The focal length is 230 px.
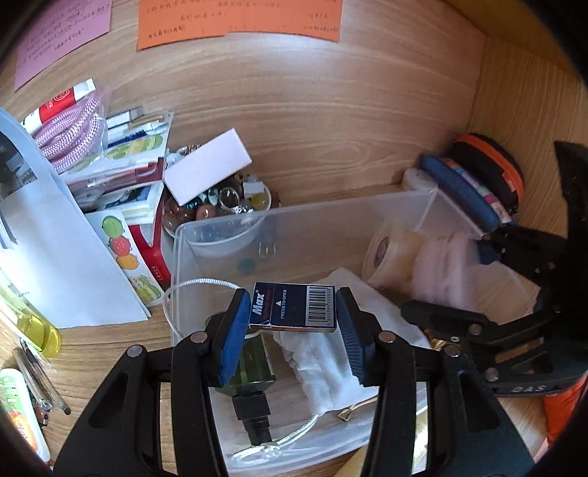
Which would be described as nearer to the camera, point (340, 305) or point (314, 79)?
point (340, 305)

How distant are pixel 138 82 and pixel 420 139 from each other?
39.7 cm

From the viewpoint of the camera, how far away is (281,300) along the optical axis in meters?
0.117

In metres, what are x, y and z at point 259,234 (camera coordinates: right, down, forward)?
(-0.028, -0.003, 0.182)

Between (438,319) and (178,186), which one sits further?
(178,186)

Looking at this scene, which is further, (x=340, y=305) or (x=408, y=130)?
(x=408, y=130)

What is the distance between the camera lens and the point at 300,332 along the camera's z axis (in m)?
0.119

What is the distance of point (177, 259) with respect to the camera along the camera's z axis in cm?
12.8

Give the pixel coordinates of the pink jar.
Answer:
(445, 271)

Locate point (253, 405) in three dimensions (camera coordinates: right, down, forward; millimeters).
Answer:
(-24, 101, 107)

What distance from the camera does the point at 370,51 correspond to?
0.188 metres

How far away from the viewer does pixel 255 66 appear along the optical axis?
0.173 meters

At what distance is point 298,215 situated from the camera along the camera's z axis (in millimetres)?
176

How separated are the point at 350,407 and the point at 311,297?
0.314 feet

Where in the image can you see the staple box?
(294, 307)

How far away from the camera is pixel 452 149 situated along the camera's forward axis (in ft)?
1.028

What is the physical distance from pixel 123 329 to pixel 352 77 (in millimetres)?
361

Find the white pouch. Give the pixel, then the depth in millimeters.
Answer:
[323, 352], 112 millimeters

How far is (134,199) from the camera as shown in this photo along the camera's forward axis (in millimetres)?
129

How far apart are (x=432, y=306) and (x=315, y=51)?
9.91 inches
